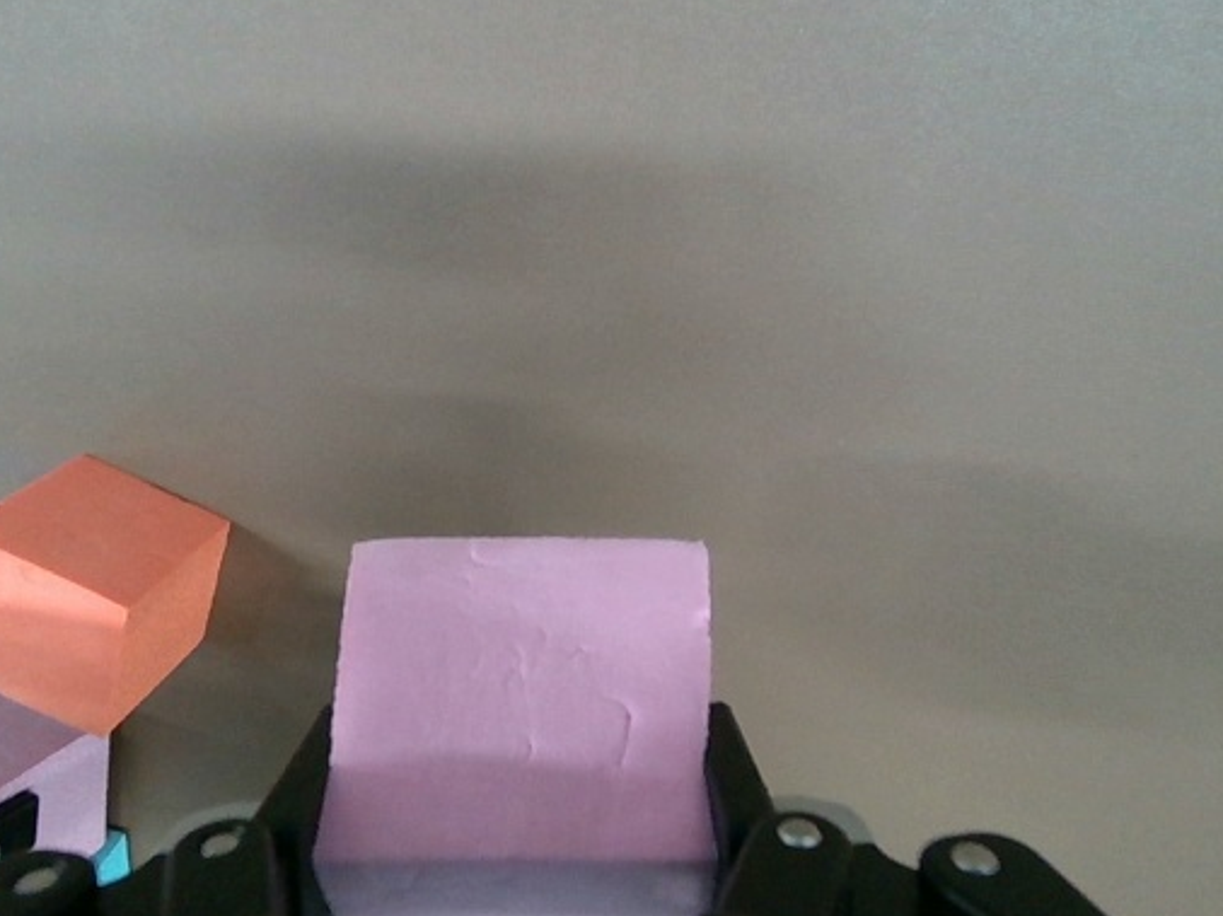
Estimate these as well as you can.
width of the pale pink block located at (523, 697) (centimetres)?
5.4
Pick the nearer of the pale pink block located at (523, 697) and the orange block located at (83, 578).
pale pink block
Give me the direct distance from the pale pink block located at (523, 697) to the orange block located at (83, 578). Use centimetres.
21.2
